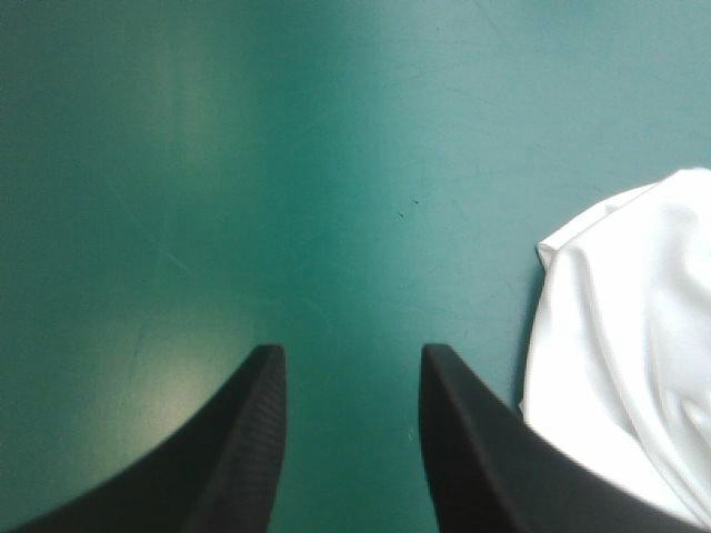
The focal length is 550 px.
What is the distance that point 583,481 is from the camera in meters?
0.069

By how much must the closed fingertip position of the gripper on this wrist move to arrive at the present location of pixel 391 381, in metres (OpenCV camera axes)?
(0.024, 0.057, 0.223)

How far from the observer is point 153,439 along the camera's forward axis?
1.155 feet

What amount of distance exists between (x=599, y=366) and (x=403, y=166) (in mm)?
174

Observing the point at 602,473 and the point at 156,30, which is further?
the point at 156,30

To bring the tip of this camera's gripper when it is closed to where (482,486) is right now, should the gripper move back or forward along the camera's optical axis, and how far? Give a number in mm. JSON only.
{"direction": "back", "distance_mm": 49}

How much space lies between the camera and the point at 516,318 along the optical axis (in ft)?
1.123

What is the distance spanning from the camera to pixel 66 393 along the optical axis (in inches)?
14.38

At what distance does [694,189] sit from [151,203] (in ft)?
1.170

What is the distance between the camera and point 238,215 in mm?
378

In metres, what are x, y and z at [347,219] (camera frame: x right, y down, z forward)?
(-0.003, -0.013, 0.369)

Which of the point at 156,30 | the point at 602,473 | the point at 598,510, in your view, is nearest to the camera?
the point at 598,510

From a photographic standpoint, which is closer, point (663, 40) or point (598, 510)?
point (598, 510)

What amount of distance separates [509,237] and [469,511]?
0.291 meters

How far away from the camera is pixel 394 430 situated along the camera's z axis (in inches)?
13.23

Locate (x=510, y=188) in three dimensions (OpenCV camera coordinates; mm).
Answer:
(104, -33, 361)

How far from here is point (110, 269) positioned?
38.0 centimetres

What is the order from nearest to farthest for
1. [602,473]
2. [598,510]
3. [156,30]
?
[598,510]
[602,473]
[156,30]

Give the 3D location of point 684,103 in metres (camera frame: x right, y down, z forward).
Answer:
(0.216, -0.088, 0.360)

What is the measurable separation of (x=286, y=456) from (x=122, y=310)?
147 millimetres

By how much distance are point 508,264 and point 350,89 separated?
0.537 ft

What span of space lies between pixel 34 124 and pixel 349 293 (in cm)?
26.9

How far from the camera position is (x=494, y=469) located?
72mm

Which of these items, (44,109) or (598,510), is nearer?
(598,510)

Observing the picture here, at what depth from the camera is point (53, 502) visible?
0.350 m

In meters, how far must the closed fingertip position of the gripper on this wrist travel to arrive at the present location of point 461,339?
0.236

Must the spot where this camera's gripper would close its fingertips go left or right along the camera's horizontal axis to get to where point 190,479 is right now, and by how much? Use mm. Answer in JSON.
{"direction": "left", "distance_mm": 22}
